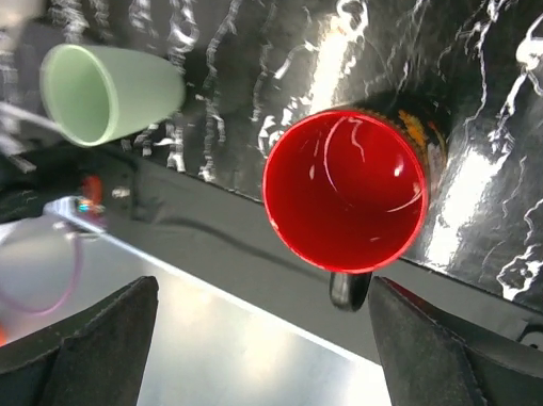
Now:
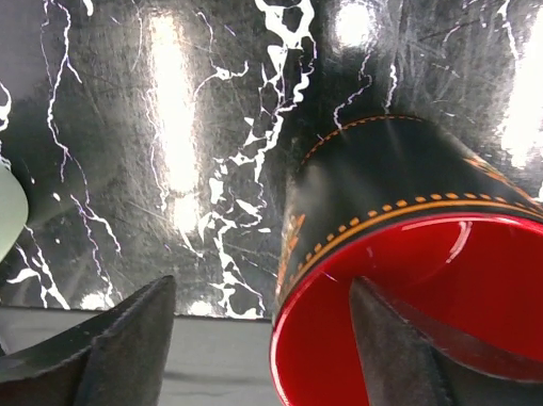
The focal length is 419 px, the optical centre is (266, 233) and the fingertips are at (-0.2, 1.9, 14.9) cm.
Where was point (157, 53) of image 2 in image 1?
[278, 27]
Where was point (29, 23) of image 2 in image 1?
out of view
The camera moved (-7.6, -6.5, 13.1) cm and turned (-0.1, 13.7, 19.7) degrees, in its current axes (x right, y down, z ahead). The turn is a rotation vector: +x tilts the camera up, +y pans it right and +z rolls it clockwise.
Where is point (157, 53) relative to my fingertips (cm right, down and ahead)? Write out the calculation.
Match in image 1: (278, 27)
Lens distortion: small
Corrected for the turn = (278, 27) rotated by (0.1, -13.7, -19.7) degrees = (104, 43)
Shift in x = 104 - 157 = -53 px
Pixels from centre = 104 - 266 = -162 px
Depth = (focal length · move right - pixels from centre · move ahead) / shift = (419 · (-7.6) - (-162) · 13.1) / (-53) = (-3184.4 - (-2122.2)) / (-53) = -1062.2 / (-53) = 20.0 cm
Right of the camera = (x - centre x) · depth / focal length = (157 - 266) · 20.0 / 419 = -5.2 cm
Down from the camera = (y - centre y) · depth / focal length = (53 - 233) · 20.0 / 419 = -8.6 cm
Offset = (right, down, depth) - fingertips = (-5.2, -8.6, 20.0) - (-0.2, 1.9, 14.9) = (-5.0, -10.5, 5.1) cm
Between the fingers? no
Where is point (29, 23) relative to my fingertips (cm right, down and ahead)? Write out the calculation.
Match in image 1: out of view, so can't triangulate
Depth ≈ 19.7 cm
Right of the camera ≈ -11.3 cm
Down from the camera ≈ -10.0 cm
Offset = (right, down, depth) - fingertips = (-11.3, -10.0, 19.7) - (-0.2, 1.9, 14.9) = (-11.1, -11.9, 4.8) cm
Between the fingers? no
